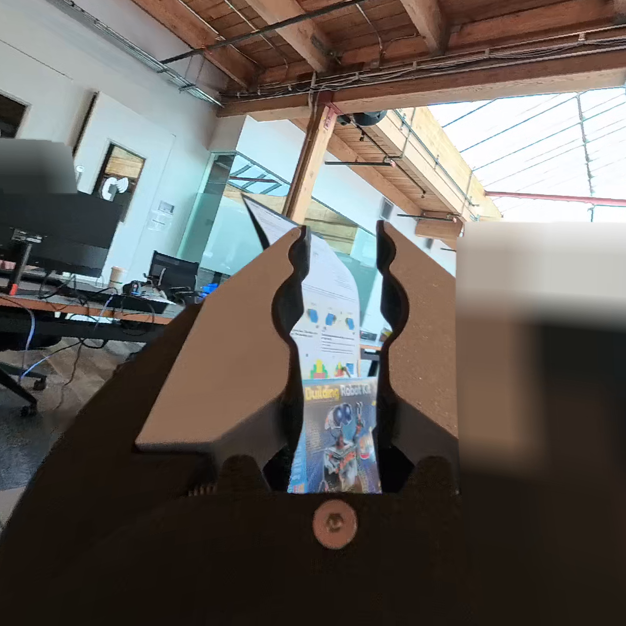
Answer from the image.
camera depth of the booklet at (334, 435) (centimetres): 62
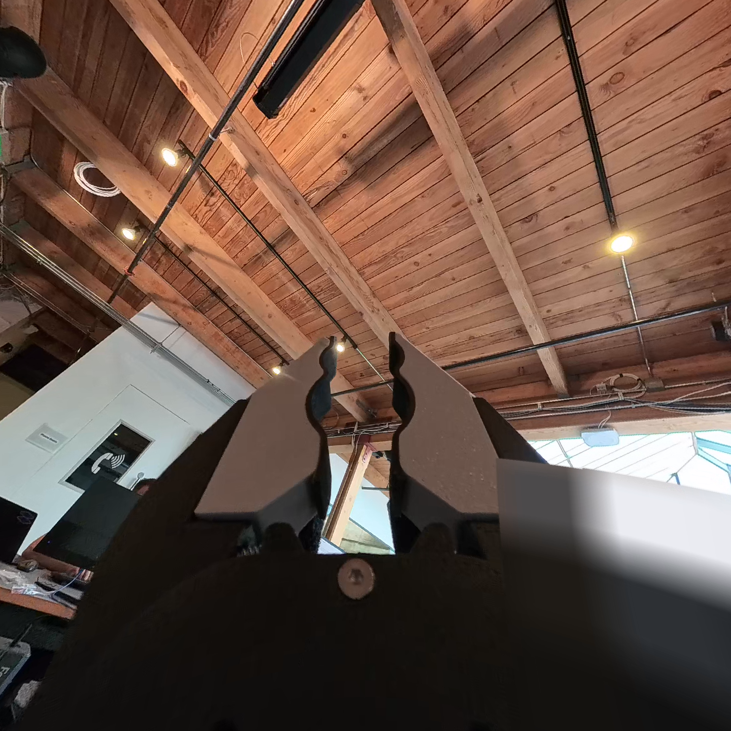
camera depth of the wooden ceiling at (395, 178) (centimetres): 221
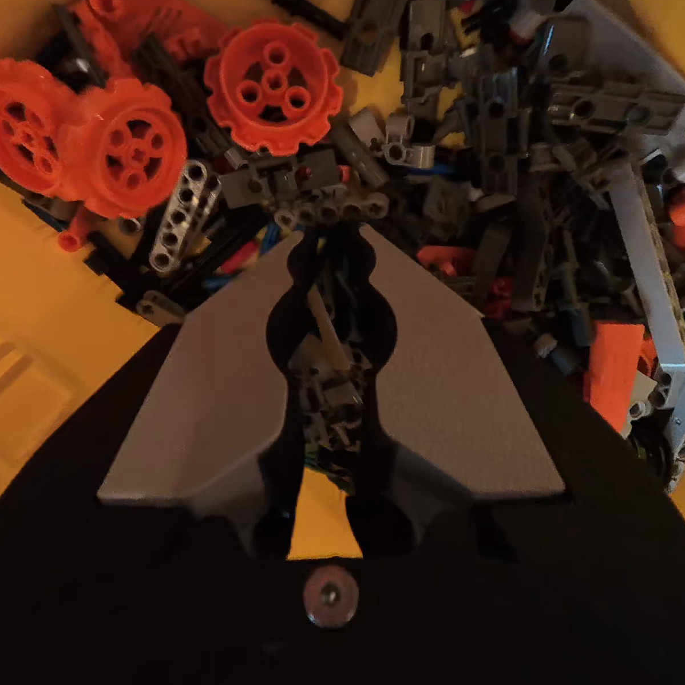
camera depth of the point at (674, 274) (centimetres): 15
